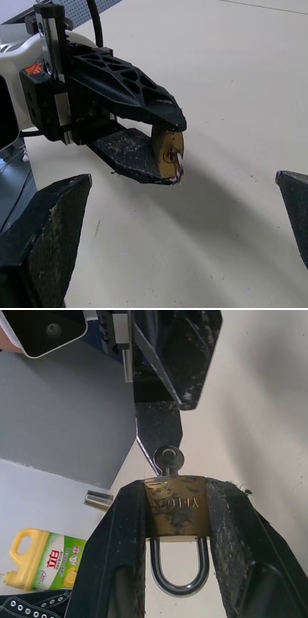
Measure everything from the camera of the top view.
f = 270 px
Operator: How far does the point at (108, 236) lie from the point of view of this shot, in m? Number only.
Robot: 0.213
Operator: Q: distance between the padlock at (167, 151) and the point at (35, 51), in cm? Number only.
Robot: 10.2
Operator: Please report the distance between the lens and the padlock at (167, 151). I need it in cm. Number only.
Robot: 12.4
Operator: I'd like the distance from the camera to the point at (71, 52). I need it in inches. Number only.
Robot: 5.8
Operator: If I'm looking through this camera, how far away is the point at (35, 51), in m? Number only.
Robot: 0.159
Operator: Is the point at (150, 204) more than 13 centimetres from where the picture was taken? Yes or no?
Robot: Yes.
